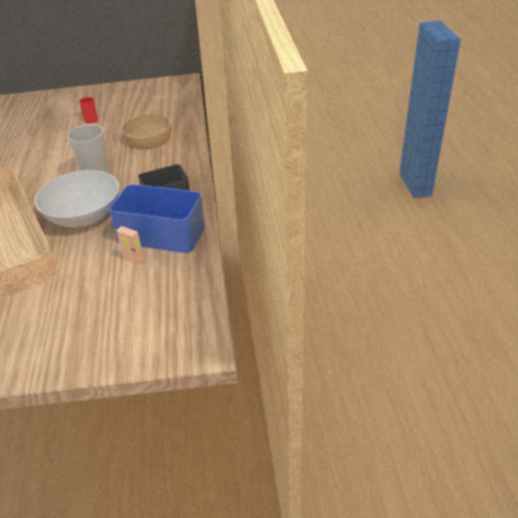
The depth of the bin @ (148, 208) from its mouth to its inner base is 7 centimetres.
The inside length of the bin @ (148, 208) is 14 centimetres.
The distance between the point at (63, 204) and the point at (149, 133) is 30 centimetres.
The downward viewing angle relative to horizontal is 40 deg.
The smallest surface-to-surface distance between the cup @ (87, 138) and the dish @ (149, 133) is 9 centimetres.
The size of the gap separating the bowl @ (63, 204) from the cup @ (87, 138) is 2 centimetres.
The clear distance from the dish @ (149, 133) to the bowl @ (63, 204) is 16 centimetres.
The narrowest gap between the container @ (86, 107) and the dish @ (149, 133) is 11 centimetres.
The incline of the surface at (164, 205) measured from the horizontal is 90 deg.
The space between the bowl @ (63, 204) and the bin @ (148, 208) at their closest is 2 centimetres.
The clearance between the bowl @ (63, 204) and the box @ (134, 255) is 9 centimetres.
